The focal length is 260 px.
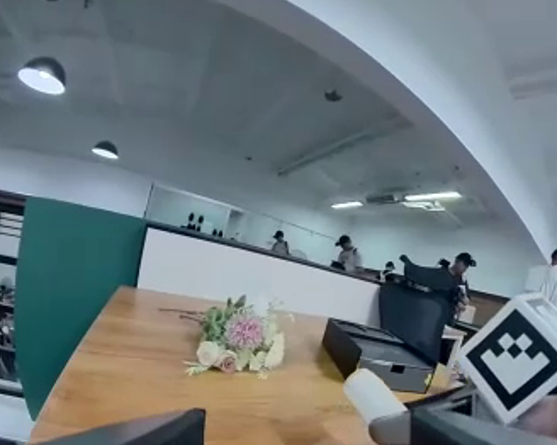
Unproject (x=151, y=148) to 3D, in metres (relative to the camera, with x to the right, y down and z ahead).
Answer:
(-2.610, -1.608, 5.250)

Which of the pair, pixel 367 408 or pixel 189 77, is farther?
pixel 189 77

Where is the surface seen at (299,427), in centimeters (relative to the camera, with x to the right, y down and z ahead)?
(2.3, 26.3, 26.2)

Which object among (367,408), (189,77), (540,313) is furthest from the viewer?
(189,77)

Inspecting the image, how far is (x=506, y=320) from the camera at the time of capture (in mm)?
127

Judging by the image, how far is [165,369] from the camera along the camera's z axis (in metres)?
0.340

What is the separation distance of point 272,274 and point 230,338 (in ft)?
1.862

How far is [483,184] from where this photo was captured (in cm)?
195.7

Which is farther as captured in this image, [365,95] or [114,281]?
[365,95]

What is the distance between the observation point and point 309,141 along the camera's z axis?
4.918 meters

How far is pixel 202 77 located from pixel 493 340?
14.642 ft

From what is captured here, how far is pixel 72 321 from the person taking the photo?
2.358 ft

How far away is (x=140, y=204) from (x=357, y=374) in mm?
6077

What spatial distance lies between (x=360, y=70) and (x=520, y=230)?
280.0 centimetres

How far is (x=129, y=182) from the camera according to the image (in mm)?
5379

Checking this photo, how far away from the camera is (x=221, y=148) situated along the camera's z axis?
5.843m

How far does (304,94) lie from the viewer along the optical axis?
12.056 ft

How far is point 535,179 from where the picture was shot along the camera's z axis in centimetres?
246.9

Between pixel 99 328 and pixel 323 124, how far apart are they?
4.397m

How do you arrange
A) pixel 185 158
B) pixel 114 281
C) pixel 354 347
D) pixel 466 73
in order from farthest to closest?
1. pixel 185 158
2. pixel 466 73
3. pixel 114 281
4. pixel 354 347

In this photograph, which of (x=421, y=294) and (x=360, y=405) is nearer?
(x=360, y=405)

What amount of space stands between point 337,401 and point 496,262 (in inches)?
197.54

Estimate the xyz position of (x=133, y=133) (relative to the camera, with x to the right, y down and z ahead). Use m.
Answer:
(-2.966, -1.933, 5.097)
